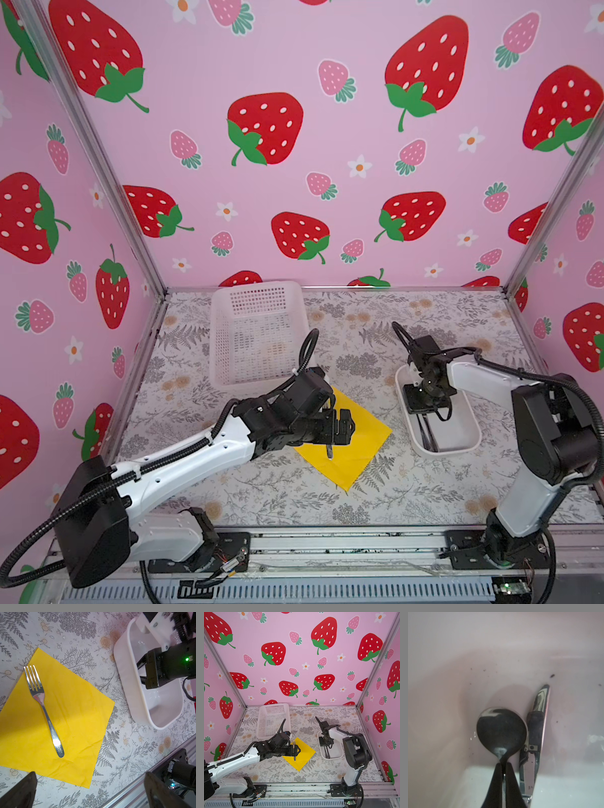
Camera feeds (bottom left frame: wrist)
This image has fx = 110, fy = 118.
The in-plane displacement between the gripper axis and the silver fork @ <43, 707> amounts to 8.5 centimeters to the left and 0.8 centimeters up.
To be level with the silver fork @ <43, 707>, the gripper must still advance 12.8 centimeters.
